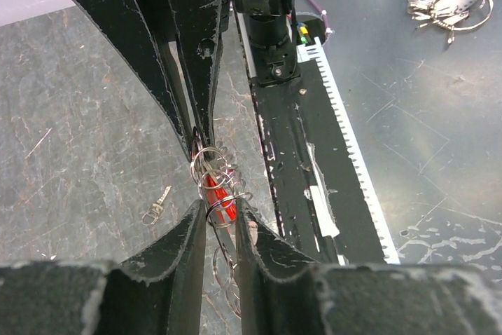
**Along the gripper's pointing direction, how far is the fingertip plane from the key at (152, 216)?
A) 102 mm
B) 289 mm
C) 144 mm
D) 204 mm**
C

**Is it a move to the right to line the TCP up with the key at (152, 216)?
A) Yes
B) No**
B

